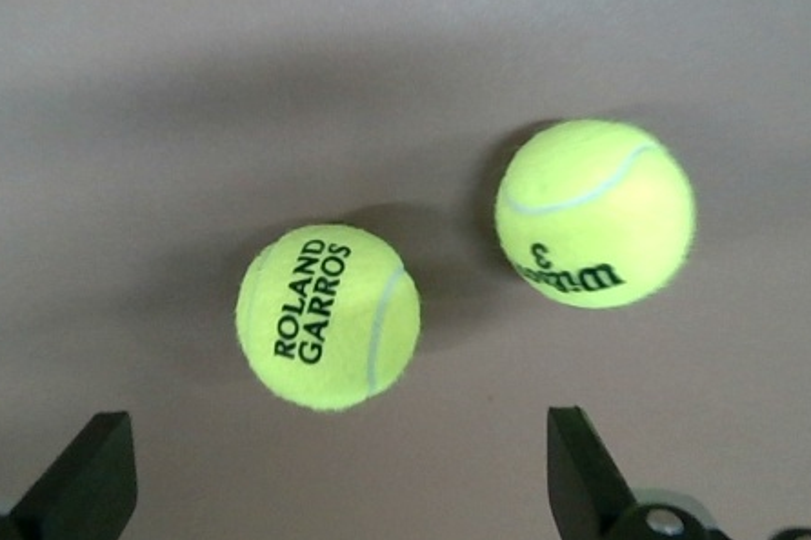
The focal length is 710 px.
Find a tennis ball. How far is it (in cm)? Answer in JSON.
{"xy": [595, 202], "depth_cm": 22.5}
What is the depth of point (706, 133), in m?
0.276
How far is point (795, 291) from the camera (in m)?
0.289
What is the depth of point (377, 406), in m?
0.308
